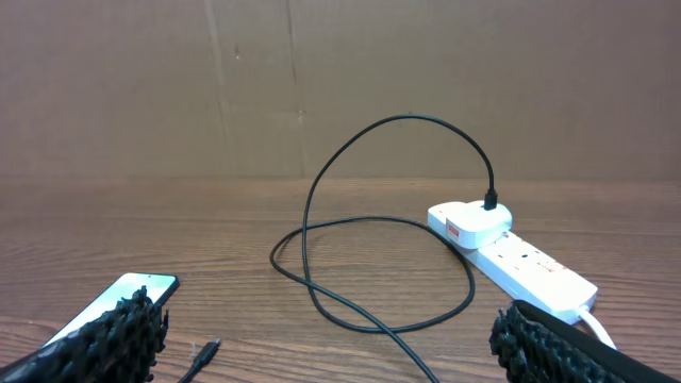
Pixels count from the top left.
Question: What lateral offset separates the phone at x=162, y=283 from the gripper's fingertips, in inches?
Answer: left by 7.8 in

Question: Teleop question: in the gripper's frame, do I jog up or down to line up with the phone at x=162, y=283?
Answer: down

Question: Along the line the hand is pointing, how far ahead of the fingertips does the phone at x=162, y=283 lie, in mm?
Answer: 232 mm

